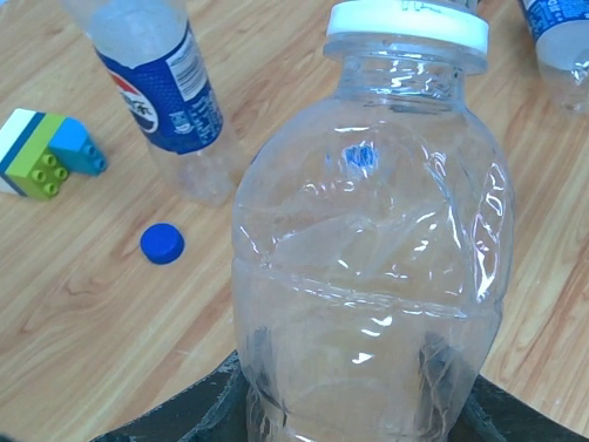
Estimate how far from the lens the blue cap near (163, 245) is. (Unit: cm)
37.1 centimeters
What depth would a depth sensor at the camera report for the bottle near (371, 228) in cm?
8.5 centimeters
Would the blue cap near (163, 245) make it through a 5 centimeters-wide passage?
yes
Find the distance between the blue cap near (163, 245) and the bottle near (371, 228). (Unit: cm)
32.0 centimeters
